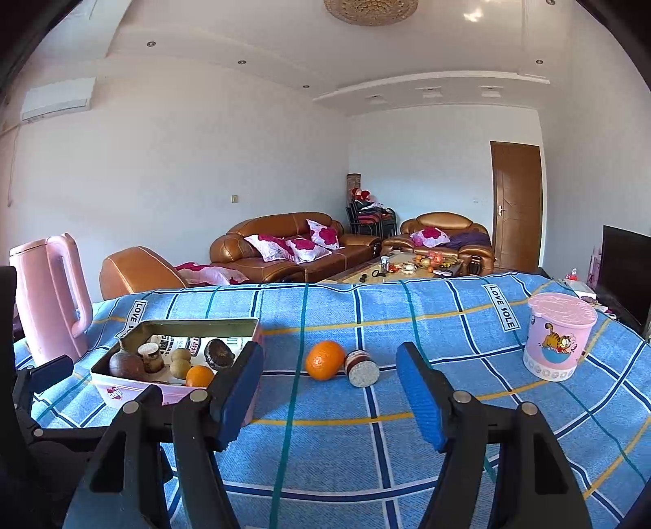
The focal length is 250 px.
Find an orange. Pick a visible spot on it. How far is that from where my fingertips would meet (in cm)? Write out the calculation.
Where the fingertips would meet: pixel (330, 349), depth ≈ 12.9 cm
Orange: pixel (324, 360), depth ≈ 25.0 cm
Forward = object depth - fingertip depth = 25.0 - 12.9 = 12.1 cm
Right of the fingertips ≈ -0.5 cm
Down from the fingertips ≈ 4.7 cm
Distance = √(forward² + right² + down²) = √(12.1² + (-0.5)² + 4.7²) = 13.0 cm
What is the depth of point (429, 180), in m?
3.696
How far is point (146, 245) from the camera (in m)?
1.849
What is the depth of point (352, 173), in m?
4.380
